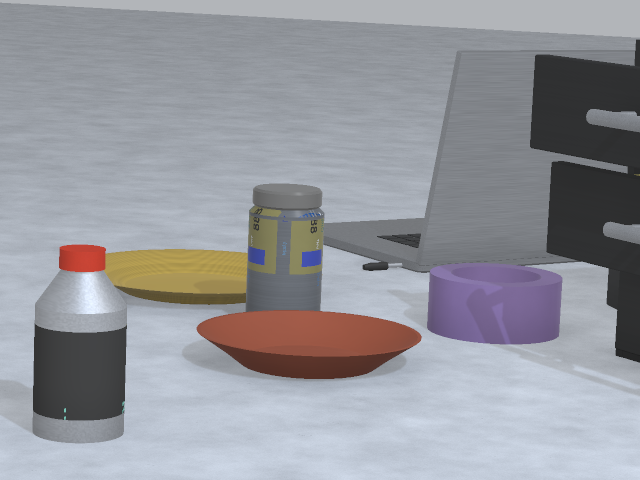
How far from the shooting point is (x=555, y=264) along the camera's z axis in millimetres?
2124

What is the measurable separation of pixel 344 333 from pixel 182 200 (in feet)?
2.67

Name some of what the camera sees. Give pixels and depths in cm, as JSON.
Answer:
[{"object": "jar", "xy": [285, 248], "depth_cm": 172.8}]

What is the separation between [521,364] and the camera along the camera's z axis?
1651 millimetres

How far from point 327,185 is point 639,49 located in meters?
1.02

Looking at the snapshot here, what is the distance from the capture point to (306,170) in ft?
9.12

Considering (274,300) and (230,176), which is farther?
(230,176)

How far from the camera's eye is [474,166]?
202.3cm

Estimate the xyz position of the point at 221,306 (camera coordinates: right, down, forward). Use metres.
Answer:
(-0.086, 0.058, 1.833)

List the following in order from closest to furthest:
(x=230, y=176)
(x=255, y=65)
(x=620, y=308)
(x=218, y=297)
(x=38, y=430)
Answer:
1. (x=38, y=430)
2. (x=620, y=308)
3. (x=218, y=297)
4. (x=230, y=176)
5. (x=255, y=65)

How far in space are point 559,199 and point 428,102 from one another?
2.21 meters

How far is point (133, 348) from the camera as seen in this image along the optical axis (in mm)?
1649

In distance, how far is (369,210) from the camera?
8.016 ft

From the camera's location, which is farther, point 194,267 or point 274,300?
point 194,267

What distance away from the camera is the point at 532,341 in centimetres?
173.1

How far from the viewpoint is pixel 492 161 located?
203.3 centimetres

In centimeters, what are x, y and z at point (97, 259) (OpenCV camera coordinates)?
(-14.3, 1.3, 136.0)

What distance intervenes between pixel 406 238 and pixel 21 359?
659 millimetres
